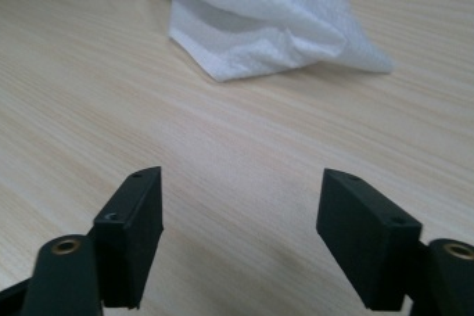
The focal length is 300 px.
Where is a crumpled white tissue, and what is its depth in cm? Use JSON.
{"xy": [265, 33], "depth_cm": 16.4}
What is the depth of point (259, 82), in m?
0.166
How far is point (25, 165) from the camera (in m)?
0.143
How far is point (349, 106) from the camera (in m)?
0.157
